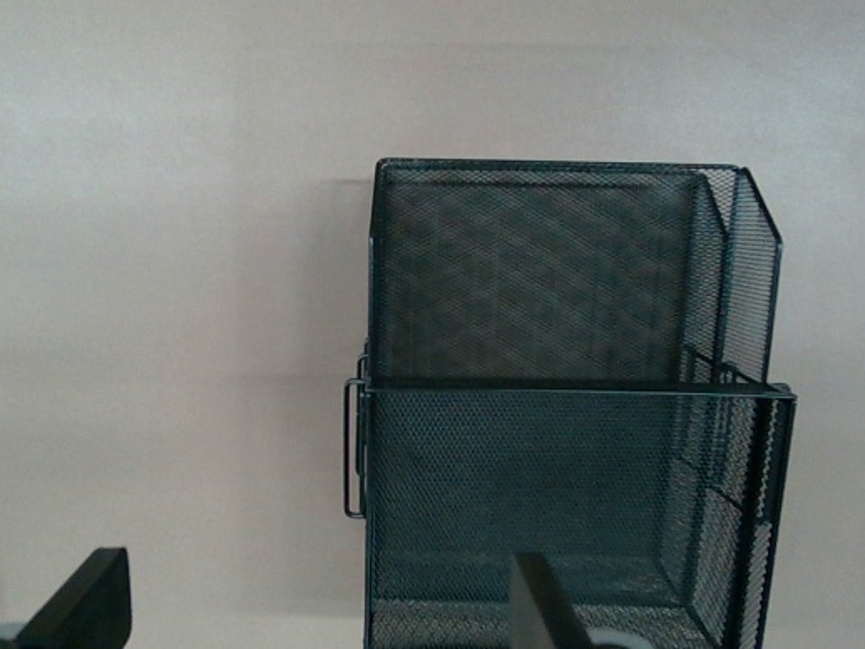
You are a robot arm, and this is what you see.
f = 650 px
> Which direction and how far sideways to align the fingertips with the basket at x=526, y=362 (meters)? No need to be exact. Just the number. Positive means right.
+0.14
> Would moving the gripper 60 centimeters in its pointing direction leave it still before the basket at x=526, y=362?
No.
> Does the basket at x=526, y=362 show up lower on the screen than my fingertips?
No.
